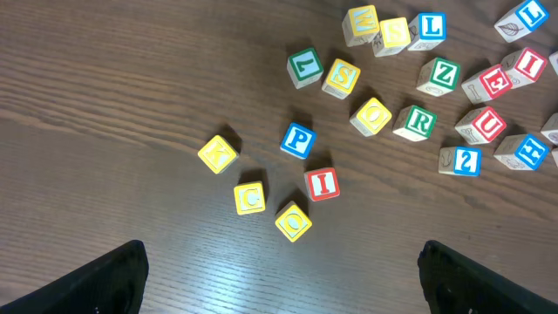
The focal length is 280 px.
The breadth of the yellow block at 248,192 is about 2.9 cm.
